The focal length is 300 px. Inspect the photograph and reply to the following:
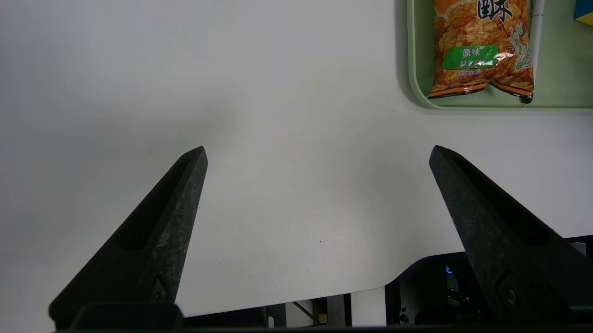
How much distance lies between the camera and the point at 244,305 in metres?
0.254

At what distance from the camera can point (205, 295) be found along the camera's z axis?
0.810 feet

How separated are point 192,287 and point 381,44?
0.896 feet

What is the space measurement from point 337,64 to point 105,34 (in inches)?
7.47

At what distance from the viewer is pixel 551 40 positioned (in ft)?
1.055

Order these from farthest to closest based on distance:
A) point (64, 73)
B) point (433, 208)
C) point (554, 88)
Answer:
point (554, 88) > point (433, 208) > point (64, 73)

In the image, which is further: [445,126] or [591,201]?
[591,201]

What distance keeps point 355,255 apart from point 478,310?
282mm

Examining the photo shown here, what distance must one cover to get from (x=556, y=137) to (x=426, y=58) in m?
0.181

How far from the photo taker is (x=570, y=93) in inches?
12.93

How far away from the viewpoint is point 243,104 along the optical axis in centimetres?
25.2

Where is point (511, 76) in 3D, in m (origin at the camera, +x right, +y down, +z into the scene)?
(0.195, -0.079, 0.265)

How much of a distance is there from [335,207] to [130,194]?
170mm

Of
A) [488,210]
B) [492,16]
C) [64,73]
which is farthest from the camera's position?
[492,16]

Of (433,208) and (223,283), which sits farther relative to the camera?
(433,208)

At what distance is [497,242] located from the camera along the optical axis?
0.082m

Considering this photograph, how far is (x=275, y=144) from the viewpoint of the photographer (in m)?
0.258

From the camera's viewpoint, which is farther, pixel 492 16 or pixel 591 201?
pixel 591 201

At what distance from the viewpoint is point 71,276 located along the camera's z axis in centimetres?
22.5

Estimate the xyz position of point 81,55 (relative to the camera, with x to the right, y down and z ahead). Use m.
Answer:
(-0.161, -0.083, 0.224)

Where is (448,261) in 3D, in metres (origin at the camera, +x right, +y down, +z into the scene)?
(0.226, 0.142, 0.434)

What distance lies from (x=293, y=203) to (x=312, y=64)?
0.124m

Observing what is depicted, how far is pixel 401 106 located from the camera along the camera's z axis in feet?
0.930
